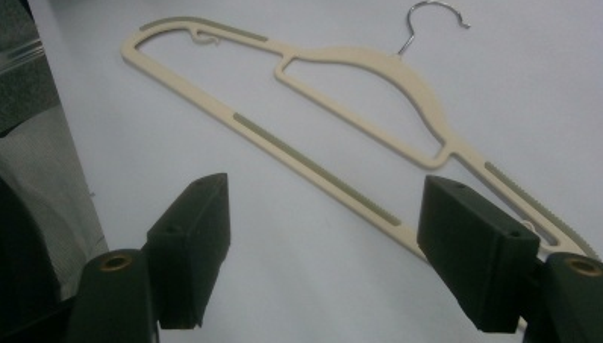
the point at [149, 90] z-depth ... 27.6 centimeters.
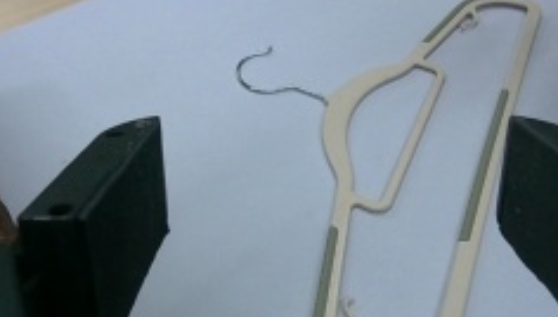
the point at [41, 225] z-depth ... 6.7 centimeters.
